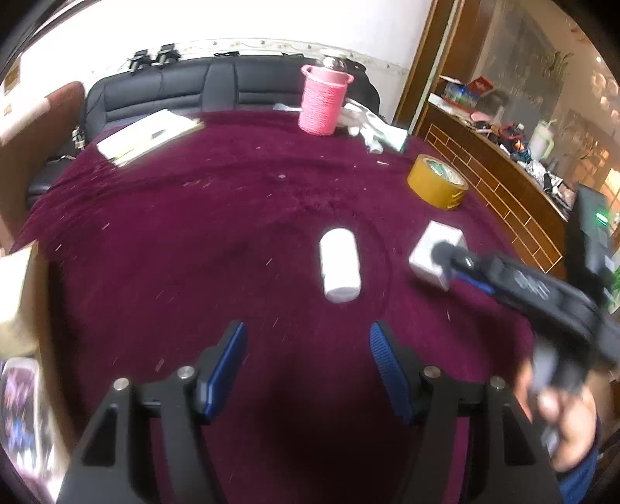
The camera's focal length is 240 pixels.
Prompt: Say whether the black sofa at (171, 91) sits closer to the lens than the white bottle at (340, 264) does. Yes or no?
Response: No

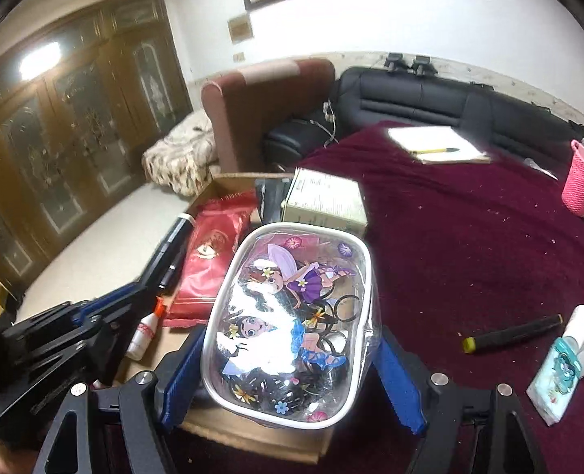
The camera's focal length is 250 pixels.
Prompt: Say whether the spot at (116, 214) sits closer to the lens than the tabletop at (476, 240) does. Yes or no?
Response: No

